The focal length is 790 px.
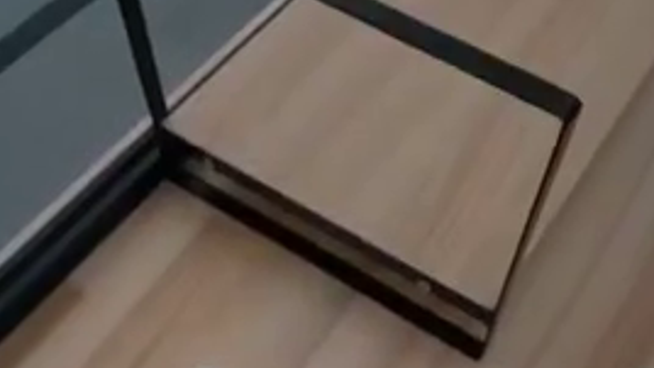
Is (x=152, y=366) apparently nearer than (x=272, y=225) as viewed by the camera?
Yes

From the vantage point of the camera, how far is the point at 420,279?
0.366 meters

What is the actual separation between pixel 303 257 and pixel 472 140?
4.23 inches

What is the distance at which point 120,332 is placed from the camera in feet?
1.299

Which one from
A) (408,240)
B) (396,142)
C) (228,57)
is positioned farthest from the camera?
(228,57)

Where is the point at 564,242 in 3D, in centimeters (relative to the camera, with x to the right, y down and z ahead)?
(13.0, 3.2, 42.7)

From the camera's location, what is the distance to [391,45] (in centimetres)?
45.5

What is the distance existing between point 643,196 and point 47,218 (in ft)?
1.078

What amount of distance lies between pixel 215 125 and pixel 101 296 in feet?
0.348

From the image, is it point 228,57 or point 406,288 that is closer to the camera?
point 406,288

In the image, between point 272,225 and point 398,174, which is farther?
point 272,225

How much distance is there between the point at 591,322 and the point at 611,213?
0.073 m

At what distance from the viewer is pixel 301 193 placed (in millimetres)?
392

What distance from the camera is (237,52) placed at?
1.484 feet

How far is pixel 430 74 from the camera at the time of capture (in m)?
0.440

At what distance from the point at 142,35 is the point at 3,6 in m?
1.800

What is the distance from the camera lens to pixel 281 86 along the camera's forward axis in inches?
17.13

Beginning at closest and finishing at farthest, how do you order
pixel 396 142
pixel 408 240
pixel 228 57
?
pixel 408 240
pixel 396 142
pixel 228 57

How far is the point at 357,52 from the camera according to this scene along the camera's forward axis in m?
0.451

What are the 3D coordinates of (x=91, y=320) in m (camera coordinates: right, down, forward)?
(-0.119, 0.070, 0.401)

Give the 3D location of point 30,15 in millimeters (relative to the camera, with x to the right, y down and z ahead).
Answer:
(-707, -397, 1985)

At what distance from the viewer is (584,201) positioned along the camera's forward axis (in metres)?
0.444
